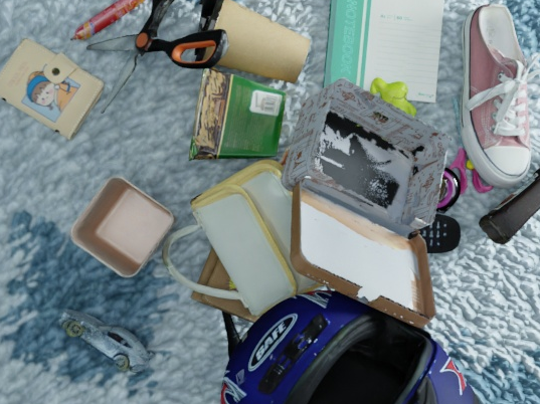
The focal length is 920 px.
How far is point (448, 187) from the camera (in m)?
1.149
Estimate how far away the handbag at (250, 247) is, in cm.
108.4
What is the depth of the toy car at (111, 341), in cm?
109.7
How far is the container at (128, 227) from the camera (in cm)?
108.7
